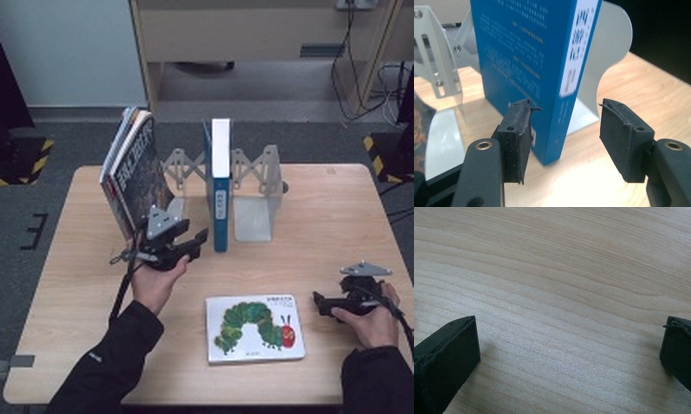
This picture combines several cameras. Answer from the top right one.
Which is further into the scene, pixel (468,78) or the blue book near (527,52)? Reply in plain English.
Answer:
As for pixel (468,78) and the blue book near (527,52), the farther away is pixel (468,78).
Which is further into the scene, pixel (446,64) or pixel (667,117)? Reply in plain English.
Answer:
As for pixel (446,64) and pixel (667,117), the farther away is pixel (667,117).
Which is further into the scene, pixel (621,15) or pixel (636,75)? Reply in plain English.
Answer:
As for pixel (621,15) and pixel (636,75), the farther away is pixel (636,75).
Which is further into the scene, pixel (572,123) or pixel (440,140)? Reply in plain English.
Answer:
As for pixel (572,123) and pixel (440,140), the farther away is pixel (572,123).
how far is it pixel (621,15) to pixel (572,123)
(Unit: m) Reply in plain English.
Answer:
As the crow flies, pixel (621,15) to pixel (572,123) is 0.173 m.
What's the spatial distance between pixel (636,75) and the blue book near (527,52) in m? Reply in plain English.
Answer:
The distance of pixel (636,75) from the blue book near (527,52) is about 0.363 m.
